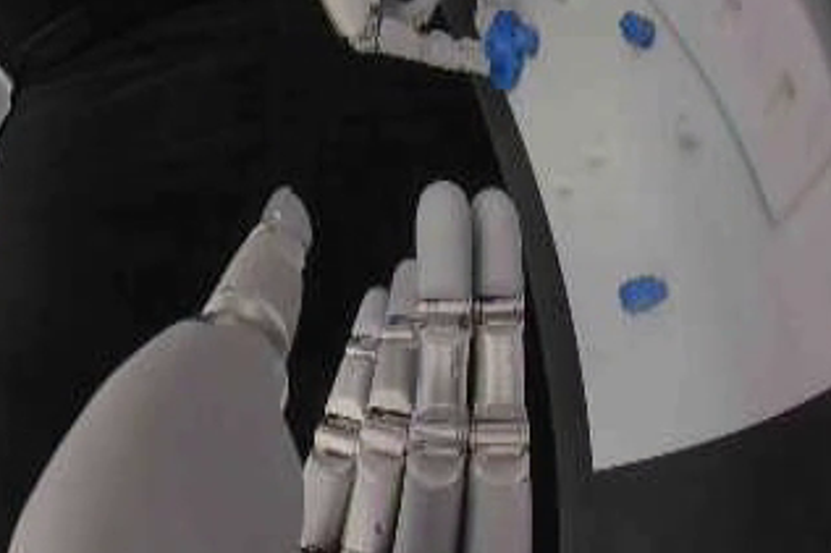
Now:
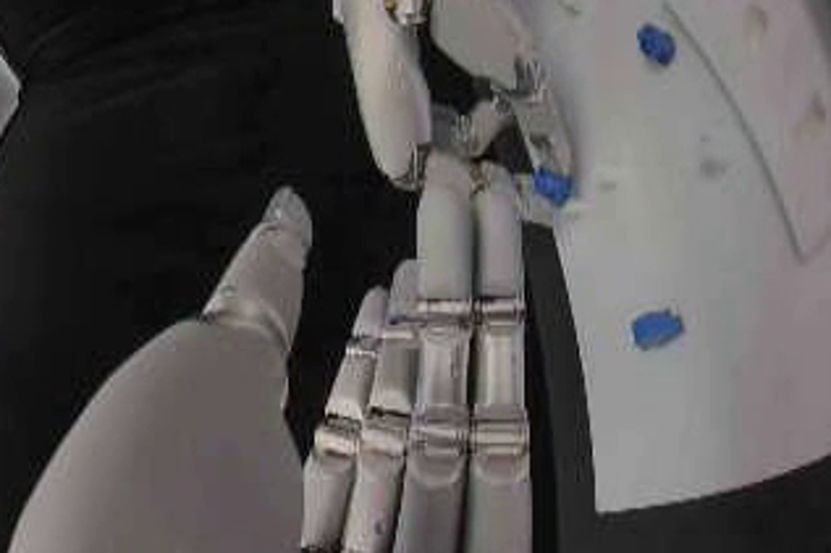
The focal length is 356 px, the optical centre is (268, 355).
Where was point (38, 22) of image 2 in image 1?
[28, 23]
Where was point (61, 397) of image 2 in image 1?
[66, 393]
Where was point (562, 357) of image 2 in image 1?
[556, 327]
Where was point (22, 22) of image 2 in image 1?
[12, 24]
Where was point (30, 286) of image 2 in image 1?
[30, 286]
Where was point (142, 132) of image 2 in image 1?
[138, 127]
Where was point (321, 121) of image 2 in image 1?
[315, 110]
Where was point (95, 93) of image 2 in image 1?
[89, 90]
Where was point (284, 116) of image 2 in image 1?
[278, 106]
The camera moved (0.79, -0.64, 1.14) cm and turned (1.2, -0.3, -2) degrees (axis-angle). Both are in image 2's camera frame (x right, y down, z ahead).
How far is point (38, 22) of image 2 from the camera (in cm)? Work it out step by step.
Match in image 1: (28, 23)
Lens distortion: too large to triangulate
Depth ~ 105.5 cm
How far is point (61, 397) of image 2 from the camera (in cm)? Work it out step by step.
Match in image 1: (66, 393)
Lens distortion: too large to triangulate
Depth ~ 71.7 cm
